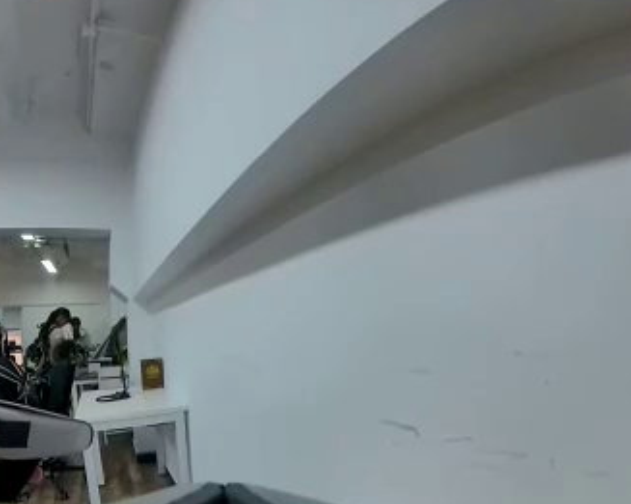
> Tell me how far into the scene the spot at (286, 381) sits, measured from the camera. I need it in cm. Say it as you would aloud.
seventy-one centimetres
> Give me the depth of the spot at (70, 178). I need it in cm. Say it as you would aloud.
two hundred eleven centimetres
> What's the camera depth reading for the spot at (20, 452) in cm? Say it as you would aloud.
nine centimetres
